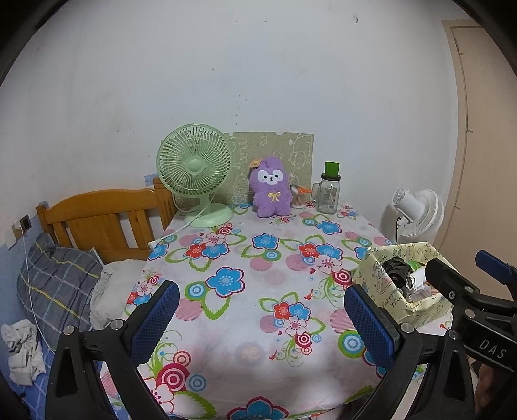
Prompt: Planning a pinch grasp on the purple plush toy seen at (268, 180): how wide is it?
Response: approximately 12.6 cm

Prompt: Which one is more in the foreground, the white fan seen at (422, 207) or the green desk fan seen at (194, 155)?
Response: the green desk fan

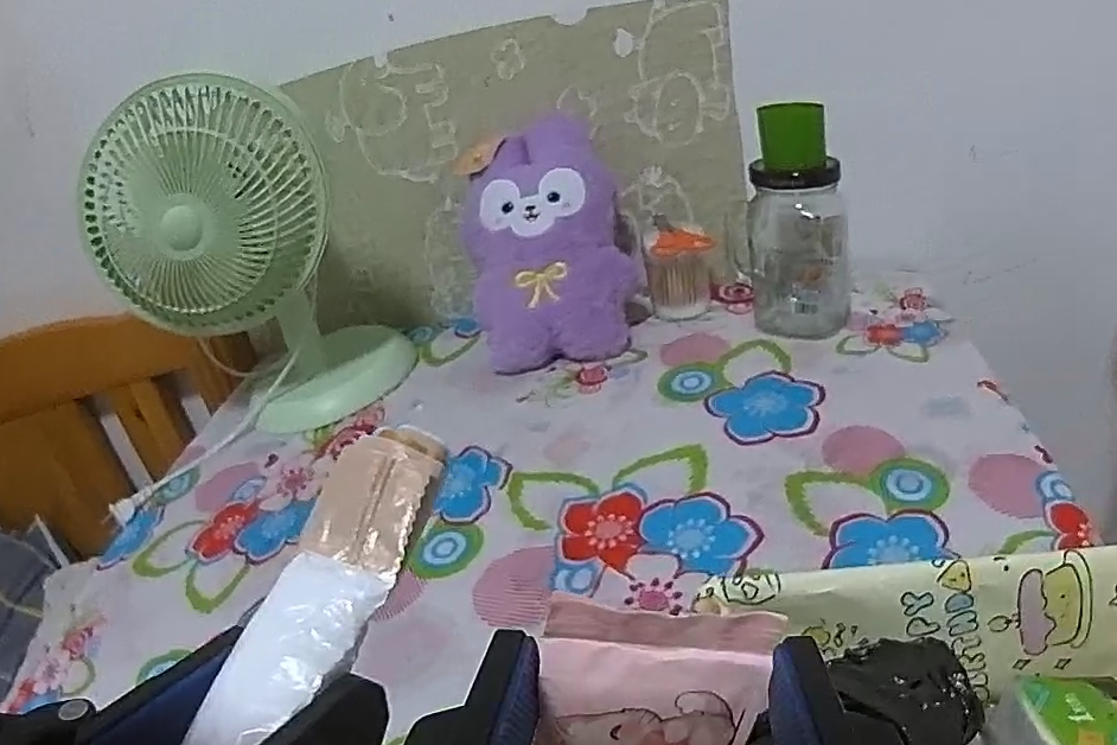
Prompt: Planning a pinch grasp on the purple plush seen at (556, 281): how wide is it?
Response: approximately 12.4 cm

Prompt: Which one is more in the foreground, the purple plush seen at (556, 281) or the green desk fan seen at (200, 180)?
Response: the green desk fan

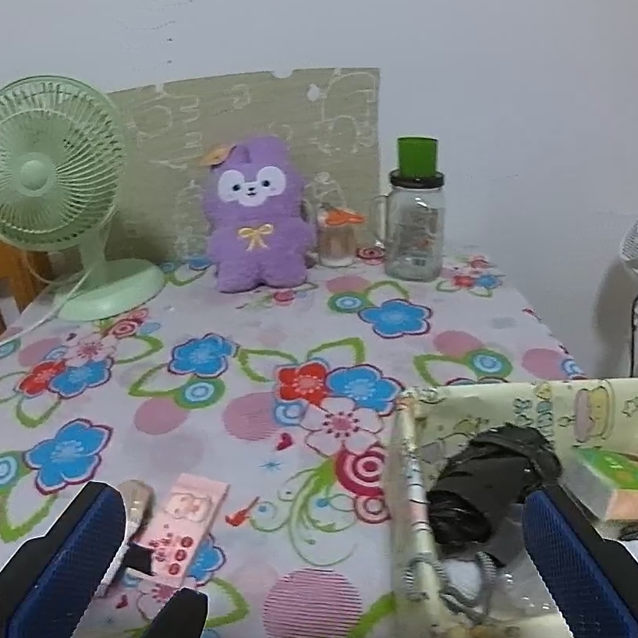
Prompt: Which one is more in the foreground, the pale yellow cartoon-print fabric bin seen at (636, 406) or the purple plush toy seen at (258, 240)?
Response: the pale yellow cartoon-print fabric bin

